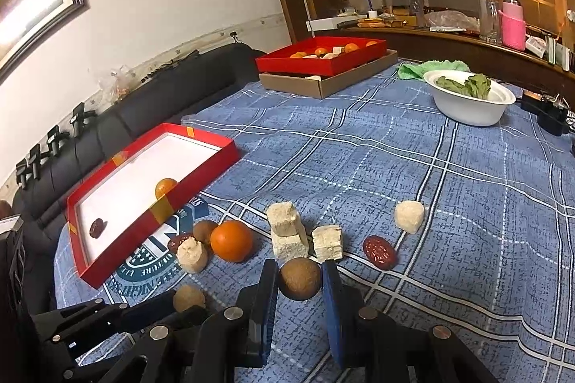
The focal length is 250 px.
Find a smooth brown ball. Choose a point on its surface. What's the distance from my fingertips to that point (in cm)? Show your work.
Where the fingertips would meet: at (300, 276), depth ≈ 12.9 cm
Smooth brown ball: at (300, 278), depth ≈ 11.0 cm
Ahead = object depth − fingertip depth = 11.0 − 12.9 = -1.9 cm
Right of the fingertips ≈ 0.0 cm
Down from the fingertips ≈ -0.5 cm
Straight-line distance = √(ahead² + right² + down²) = √((-1.9)² + 0.0² + (-0.5)²) = 2.0 cm
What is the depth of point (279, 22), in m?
1.316
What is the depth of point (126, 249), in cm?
22.5
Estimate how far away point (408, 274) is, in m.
0.153
